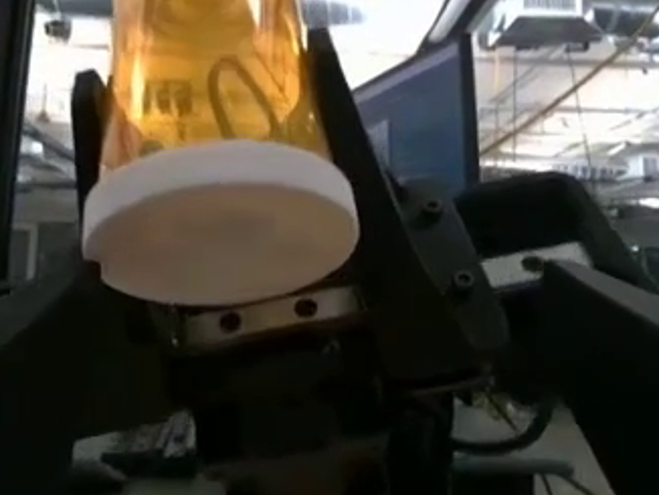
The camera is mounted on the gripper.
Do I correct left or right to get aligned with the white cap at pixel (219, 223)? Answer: left
